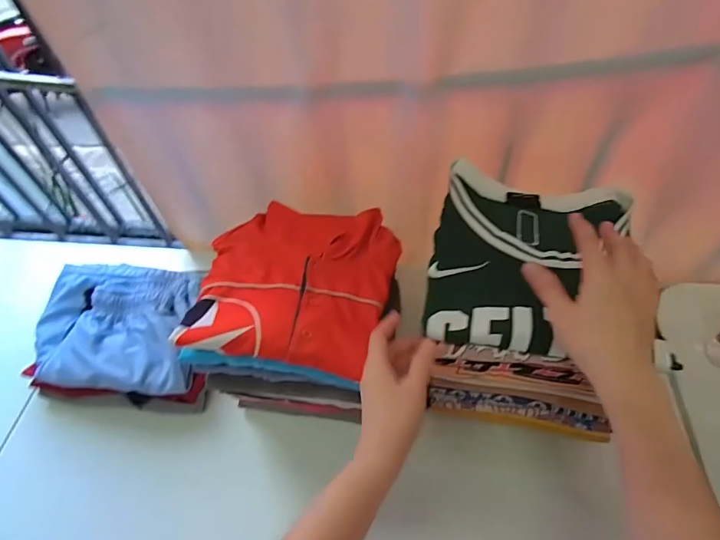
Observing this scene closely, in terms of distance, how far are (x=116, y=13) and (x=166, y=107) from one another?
119mm

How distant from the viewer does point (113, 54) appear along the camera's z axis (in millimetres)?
518

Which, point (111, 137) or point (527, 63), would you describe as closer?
point (527, 63)

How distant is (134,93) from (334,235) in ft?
1.034

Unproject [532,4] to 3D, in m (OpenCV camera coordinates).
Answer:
(0.171, -0.263, 0.435)

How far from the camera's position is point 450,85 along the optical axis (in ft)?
1.658

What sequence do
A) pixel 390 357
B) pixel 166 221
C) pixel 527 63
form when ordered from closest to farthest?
pixel 390 357 → pixel 527 63 → pixel 166 221

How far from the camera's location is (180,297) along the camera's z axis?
2.150 ft

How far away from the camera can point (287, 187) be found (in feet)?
2.207

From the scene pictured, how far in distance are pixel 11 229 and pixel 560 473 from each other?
1.074 meters

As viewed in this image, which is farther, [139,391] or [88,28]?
[139,391]

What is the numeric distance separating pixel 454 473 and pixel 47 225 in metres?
0.869

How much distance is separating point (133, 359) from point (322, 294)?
302mm

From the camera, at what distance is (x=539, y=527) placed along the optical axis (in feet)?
1.584

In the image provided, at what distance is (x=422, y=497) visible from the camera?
521mm

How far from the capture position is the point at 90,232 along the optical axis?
90.8 centimetres

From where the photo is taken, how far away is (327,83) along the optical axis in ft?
1.711

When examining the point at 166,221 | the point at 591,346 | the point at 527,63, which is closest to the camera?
the point at 591,346

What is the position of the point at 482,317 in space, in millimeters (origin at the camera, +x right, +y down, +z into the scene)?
(113, 43, 403)

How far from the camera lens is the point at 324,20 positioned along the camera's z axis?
0.466 m

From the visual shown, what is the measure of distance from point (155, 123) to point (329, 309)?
0.368 meters

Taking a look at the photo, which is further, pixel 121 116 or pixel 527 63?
pixel 121 116

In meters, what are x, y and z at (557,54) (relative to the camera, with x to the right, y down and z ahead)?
(0.211, -0.230, 0.466)
